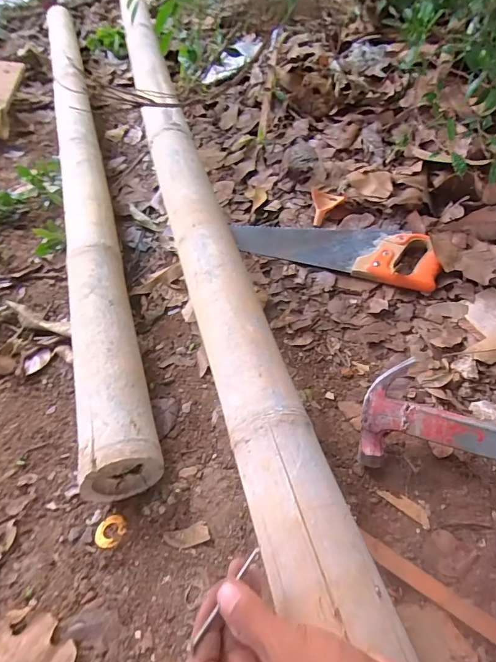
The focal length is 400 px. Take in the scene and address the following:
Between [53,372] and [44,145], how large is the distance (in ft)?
2.44

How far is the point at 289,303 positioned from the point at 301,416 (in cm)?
26.1

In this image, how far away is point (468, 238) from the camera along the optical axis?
0.59m

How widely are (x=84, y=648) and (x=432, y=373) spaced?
1.513 ft

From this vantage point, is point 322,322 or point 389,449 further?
point 322,322

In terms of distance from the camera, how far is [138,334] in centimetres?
62.7

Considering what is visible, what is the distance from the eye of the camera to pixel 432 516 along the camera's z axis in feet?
1.39

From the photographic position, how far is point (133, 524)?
461mm

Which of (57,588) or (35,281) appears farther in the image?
(35,281)

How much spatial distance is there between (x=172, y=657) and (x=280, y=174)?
71.2cm

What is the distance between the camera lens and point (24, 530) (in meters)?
0.47

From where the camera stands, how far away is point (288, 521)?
0.33 m

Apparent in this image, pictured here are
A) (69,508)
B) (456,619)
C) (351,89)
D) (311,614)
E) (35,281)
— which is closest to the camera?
(311,614)

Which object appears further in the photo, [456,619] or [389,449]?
[389,449]

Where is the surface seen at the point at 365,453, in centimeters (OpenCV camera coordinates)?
(13.2, 13.4, 44.0)

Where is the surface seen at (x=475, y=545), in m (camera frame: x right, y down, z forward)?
(0.234, 0.217, 0.404)

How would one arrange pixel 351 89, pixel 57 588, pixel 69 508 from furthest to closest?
pixel 351 89 → pixel 69 508 → pixel 57 588

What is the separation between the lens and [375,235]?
0.64 meters

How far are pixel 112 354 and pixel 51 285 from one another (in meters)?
0.29

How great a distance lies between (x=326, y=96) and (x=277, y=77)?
0.13 metres

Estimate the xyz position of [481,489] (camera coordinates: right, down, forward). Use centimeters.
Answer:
(25.7, 17.2, 42.7)

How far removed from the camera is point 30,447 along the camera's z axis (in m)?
0.53

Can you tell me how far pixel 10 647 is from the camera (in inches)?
15.68
